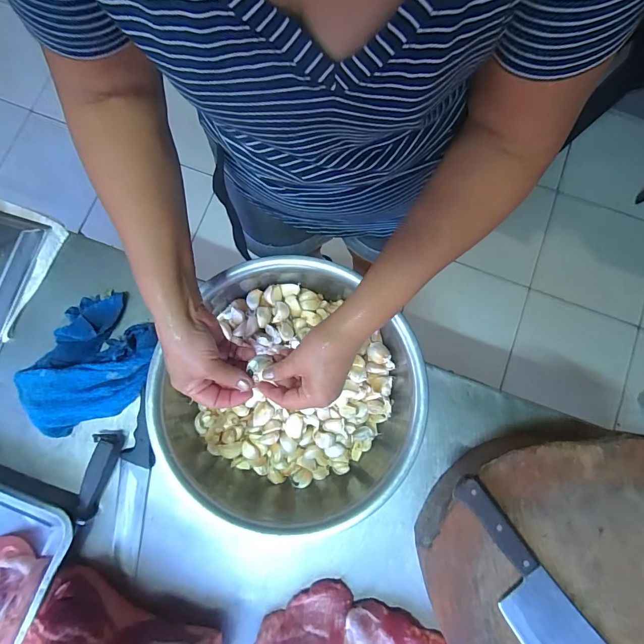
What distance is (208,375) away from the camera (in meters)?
0.40

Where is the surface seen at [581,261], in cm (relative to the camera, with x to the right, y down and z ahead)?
(97.6, -22.9, 142.3)

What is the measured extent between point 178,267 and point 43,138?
156.1cm

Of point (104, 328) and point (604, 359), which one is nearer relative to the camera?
point (104, 328)

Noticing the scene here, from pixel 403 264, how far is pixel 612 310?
1362 mm

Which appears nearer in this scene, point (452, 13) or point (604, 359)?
point (452, 13)

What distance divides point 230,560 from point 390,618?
259 mm

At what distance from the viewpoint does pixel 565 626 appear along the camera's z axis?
0.49m

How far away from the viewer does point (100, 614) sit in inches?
21.11

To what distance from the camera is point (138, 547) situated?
0.60 m

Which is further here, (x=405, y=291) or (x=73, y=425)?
(x=73, y=425)

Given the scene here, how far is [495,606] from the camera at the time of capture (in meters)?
0.50

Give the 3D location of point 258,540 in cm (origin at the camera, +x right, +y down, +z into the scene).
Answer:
(-10.2, 34.8, 60.2)

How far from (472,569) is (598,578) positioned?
16.4cm

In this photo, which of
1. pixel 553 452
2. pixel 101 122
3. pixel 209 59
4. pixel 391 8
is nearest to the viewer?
pixel 391 8

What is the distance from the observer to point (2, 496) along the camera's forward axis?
1.948ft

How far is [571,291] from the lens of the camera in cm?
135.7

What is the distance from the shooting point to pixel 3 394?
0.64 meters

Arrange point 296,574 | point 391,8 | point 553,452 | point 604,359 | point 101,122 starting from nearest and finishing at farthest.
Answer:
point 391,8
point 101,122
point 553,452
point 296,574
point 604,359

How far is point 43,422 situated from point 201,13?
2.005ft

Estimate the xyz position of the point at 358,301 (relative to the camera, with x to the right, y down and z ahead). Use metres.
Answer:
(0.035, -0.020, 0.364)

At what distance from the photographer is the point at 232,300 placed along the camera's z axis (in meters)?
0.59

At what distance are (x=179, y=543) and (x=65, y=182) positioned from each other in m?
1.46
